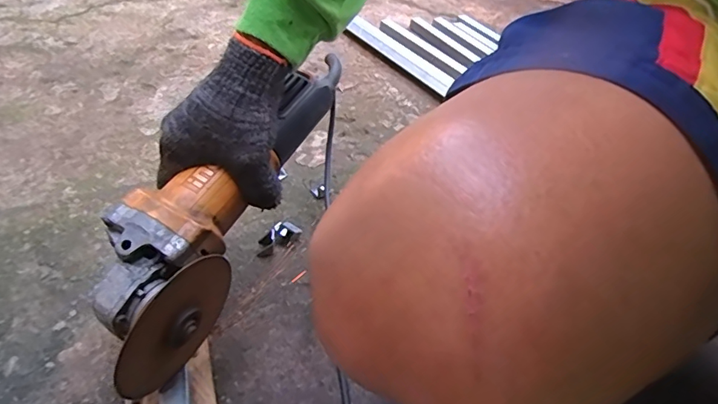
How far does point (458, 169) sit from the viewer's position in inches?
5.14

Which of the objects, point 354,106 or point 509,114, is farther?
point 354,106

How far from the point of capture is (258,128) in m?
0.347

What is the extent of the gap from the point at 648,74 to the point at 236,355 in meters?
0.358

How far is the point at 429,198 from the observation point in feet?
0.426

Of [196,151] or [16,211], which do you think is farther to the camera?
[16,211]

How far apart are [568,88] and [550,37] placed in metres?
0.048

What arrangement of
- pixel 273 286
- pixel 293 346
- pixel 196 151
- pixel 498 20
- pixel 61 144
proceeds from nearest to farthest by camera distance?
pixel 196 151 < pixel 293 346 < pixel 273 286 < pixel 61 144 < pixel 498 20

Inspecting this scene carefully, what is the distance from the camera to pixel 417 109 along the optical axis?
28.95 inches

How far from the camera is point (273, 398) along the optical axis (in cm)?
38.3

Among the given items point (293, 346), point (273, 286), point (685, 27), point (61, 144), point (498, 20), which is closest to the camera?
point (685, 27)

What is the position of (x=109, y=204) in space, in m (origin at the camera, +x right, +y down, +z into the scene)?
(-0.271, 0.003, 0.522)

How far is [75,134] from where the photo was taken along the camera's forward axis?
0.609m

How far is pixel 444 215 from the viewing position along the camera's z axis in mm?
127

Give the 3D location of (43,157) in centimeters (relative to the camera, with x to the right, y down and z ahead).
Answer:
(-37.2, -5.2, 56.5)

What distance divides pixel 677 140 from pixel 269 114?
0.264 metres

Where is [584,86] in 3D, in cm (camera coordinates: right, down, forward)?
(7.3, -3.8, 15.6)

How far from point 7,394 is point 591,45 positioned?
0.445 metres

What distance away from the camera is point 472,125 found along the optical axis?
14.0cm

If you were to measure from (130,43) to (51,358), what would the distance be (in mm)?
591

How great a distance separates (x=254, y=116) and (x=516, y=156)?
0.820 ft

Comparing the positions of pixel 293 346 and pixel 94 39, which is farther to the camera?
pixel 94 39

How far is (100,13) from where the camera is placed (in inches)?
34.65
